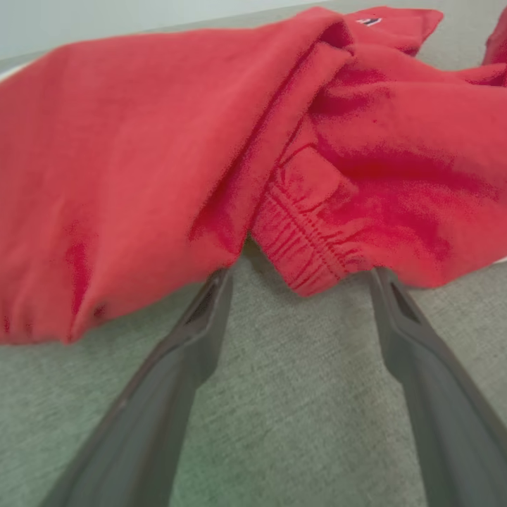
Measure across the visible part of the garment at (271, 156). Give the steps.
True size ≈ 8.8 cm
Endpoints: (252, 29), (291, 287)
Size in the image = √((291 − 252)² + (287 − 29)²) = 261 px
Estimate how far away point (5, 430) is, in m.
0.094
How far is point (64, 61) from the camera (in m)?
0.110
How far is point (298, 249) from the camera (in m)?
0.115
